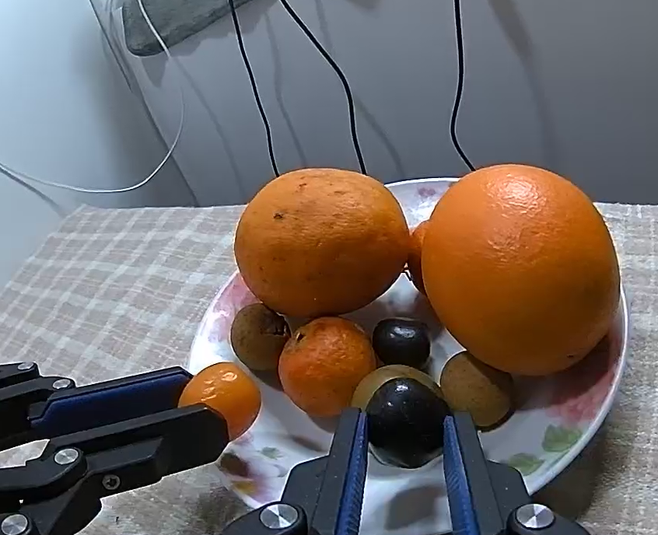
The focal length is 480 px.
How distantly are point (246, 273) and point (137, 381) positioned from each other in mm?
62

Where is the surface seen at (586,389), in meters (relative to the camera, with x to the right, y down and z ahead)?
(0.079, 0.037, 0.129)

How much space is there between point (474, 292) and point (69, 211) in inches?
21.36

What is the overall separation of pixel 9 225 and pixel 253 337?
0.437 m

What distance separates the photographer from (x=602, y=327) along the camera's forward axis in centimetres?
12.1

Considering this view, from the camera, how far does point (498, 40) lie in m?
0.354

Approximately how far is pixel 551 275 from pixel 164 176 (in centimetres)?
62.0

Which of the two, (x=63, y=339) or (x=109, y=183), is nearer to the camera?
(x=63, y=339)

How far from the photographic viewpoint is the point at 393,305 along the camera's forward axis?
0.692 ft

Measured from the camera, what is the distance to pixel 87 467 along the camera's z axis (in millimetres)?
103

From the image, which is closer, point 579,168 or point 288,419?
point 288,419

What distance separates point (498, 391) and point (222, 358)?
0.115 meters

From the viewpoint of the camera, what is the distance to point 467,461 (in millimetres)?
91

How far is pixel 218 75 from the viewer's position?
51.5 centimetres

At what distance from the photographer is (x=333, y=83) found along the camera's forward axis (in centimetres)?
46.1

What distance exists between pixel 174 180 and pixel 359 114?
318 mm

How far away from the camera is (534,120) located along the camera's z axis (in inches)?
15.33

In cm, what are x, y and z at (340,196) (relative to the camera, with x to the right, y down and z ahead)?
(0.4, -2.6, 17.6)

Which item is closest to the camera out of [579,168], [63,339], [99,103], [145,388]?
[145,388]

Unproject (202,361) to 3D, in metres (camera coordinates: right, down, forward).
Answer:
(-0.055, 0.039, 0.198)

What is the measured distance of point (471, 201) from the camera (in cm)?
14.0

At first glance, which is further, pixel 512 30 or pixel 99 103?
pixel 99 103

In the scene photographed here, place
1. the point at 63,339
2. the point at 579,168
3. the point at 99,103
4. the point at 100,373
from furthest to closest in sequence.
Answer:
the point at 99,103 > the point at 579,168 > the point at 63,339 > the point at 100,373
